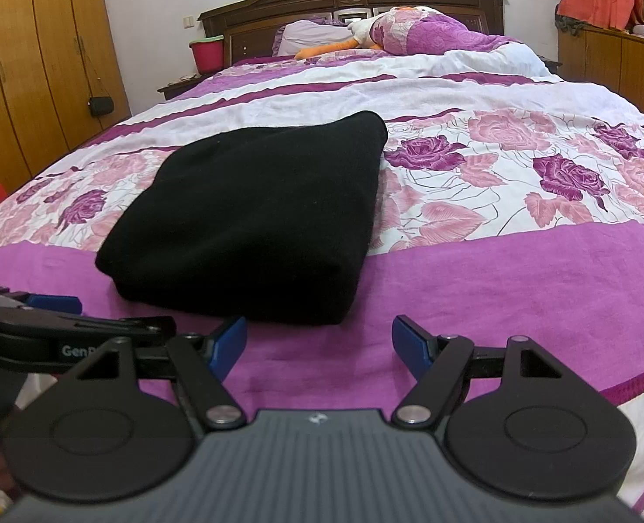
Taking 28 inches as the threshold, is the surface at (433,141) beyond it from the camera? no
Tell me the distance from the viewpoint to the surface at (77,67). 61.3 inches
Measure the straight-line distance from the surface at (352,300) to the surface at (77,67). 106.8 inches
depth from camera for the surface at (352,300) 6.8 inches
Is the distance from the camera to the surface at (532,239) greater than the distance to the surface at (559,57)? no
